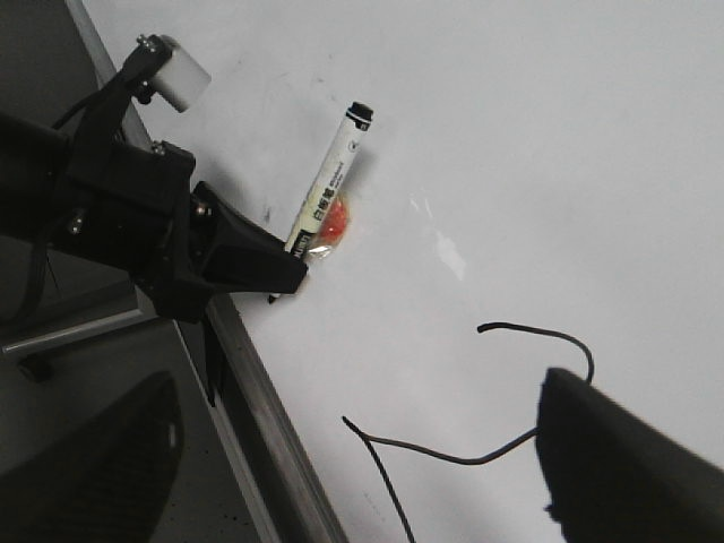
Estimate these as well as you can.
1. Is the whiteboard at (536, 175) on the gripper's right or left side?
Right.
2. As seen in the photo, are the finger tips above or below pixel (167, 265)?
The finger tips appear below pixel (167, 265) in the photo.
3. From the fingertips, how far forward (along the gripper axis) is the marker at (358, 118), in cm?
22.5 cm from the fingertips.
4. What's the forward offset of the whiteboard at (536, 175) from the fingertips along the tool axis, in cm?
That'd be 18.0 cm.
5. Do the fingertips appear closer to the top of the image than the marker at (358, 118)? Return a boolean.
False.
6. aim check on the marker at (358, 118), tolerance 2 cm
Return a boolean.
false
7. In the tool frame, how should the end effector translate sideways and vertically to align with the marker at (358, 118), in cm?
It's 0.2 cm left and 3.5 cm up.
